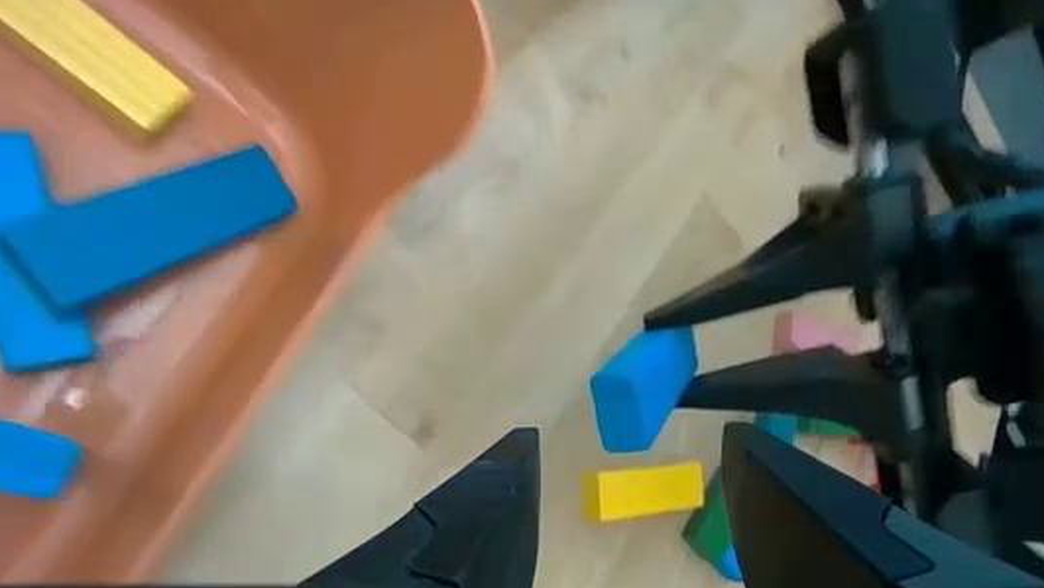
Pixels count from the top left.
(1) Could you tell me the width of the blue block seen at (120, 236)?
Solution: My estimate is 2.9 cm.
(2) Can you estimate how far the blue block seen at (120, 236) is from the yellow bar seen at (663, 488)?
Solution: Estimated: 26.6 cm.
(3) What distance separates the blue block seen at (120, 236) from the camera?
Solution: Somewhere near 20.3 cm.
(4) Depth reading at the orange bin?
Solution: The camera is 23.1 cm from the orange bin.
(5) How long is the blue block seen at (120, 236) in actual size?
Solution: I'd put the blue block seen at (120, 236) at 8.5 cm.
